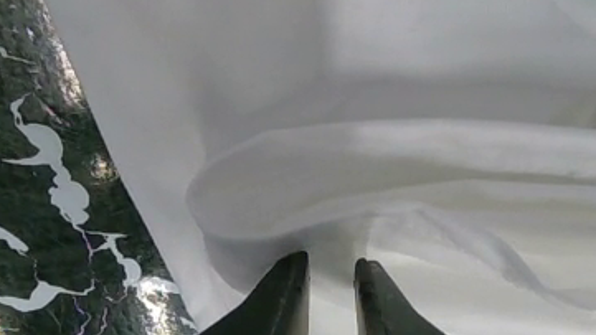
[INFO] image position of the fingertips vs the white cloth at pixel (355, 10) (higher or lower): lower
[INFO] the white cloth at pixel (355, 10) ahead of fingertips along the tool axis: 2.4 cm
